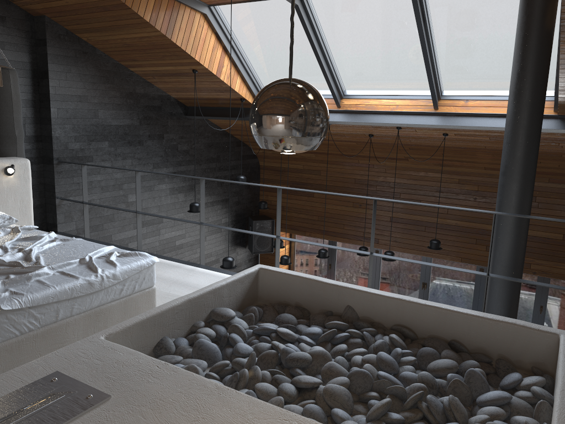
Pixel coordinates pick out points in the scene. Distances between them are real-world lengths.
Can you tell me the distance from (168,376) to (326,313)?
1.28 metres

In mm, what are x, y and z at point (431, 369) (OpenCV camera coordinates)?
(707, 754, 2328)

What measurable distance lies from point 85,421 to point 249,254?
28.1 feet

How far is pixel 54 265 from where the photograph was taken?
2.81m

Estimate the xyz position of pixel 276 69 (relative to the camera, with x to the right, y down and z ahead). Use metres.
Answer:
(-0.09, -1.97, 6.80)

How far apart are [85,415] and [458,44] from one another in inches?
203

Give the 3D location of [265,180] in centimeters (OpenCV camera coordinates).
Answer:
(-36, -62, 1006)

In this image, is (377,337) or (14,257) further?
(14,257)

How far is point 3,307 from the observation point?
234cm

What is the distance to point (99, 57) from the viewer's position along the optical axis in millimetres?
6451

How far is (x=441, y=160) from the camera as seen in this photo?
307 inches

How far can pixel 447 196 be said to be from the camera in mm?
8213

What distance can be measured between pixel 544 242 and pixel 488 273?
459 centimetres

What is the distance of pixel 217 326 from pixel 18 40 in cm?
486

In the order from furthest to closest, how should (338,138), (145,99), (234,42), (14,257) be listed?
(338,138), (145,99), (234,42), (14,257)

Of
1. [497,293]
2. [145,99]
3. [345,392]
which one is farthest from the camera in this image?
[145,99]

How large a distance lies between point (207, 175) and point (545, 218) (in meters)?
6.16

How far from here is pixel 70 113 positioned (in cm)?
619

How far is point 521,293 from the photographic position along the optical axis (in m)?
8.28

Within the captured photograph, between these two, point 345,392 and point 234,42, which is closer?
point 345,392

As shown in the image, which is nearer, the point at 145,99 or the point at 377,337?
the point at 377,337

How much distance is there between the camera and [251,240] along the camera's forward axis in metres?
9.60

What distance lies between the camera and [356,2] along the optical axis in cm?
535
